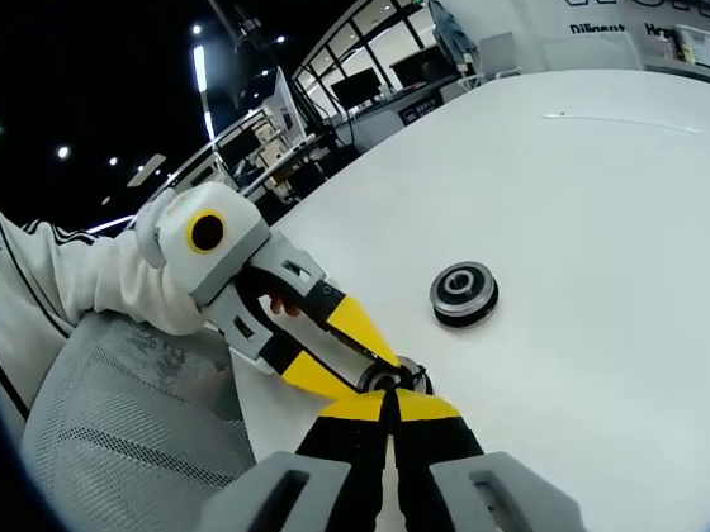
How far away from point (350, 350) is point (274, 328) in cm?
6.2

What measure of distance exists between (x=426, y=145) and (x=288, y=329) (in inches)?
16.31

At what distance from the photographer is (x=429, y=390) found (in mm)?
129

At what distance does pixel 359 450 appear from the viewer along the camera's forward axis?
67mm

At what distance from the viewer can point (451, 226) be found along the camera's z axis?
233 millimetres

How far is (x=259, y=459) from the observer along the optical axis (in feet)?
0.50

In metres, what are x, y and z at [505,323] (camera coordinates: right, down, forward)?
(0.086, 0.034, 0.135)

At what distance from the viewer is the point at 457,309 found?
142 millimetres

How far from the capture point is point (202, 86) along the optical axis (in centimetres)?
262.4

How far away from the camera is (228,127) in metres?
4.86

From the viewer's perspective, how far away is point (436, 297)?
15.8 centimetres

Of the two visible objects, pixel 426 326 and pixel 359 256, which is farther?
pixel 359 256

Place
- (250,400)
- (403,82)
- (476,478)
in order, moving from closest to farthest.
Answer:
(476,478), (250,400), (403,82)

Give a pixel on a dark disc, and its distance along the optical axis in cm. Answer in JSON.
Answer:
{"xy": [462, 293], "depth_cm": 14.5}

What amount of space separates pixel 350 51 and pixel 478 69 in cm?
295.2

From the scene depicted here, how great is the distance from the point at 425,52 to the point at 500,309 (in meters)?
3.47

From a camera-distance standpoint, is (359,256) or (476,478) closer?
(476,478)

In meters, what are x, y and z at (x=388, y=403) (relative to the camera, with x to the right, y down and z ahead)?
(0.013, 0.057, 0.100)
